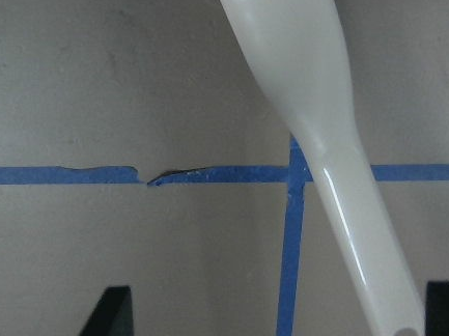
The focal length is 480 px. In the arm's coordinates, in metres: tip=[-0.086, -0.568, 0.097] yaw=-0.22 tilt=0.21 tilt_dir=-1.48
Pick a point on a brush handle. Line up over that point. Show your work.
Brush handle: pixel (321, 101)
Where the gripper would land: (251, 178)
Error right in the picture ~ 0.021 m
Error up in the picture ~ 0.057 m
Picture right, in the arm's axes = (cos(yaw), sin(yaw)) = (cos(-0.22), sin(-0.22)) = (0.976, -0.218)
Picture up, in the arm's axes = (-sin(yaw), cos(yaw)) = (0.218, 0.976)
Move = error right * picture right + error up * picture up = 0.021 * (0.976, -0.218) + 0.057 * (0.218, 0.976) = (0.033, 0.051) m
Goal = tip + move = (-0.086, -0.568) + (0.033, 0.051) = (-0.053, -0.517) m
Distance to move = sqrt(0.033**2 + 0.051**2) = 0.061 m
Lined up before moving (within 0.02 m)? 0.061 >= 0.02, so no
